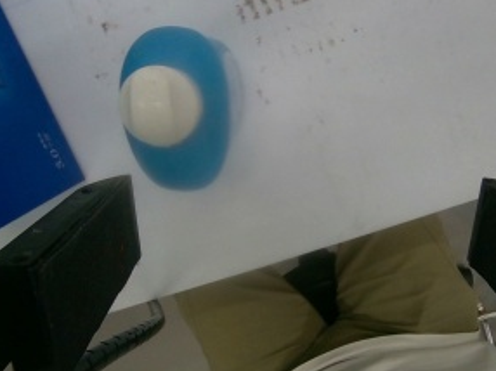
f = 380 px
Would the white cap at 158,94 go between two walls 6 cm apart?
yes
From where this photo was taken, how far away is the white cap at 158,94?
I'd say 14.7 cm.
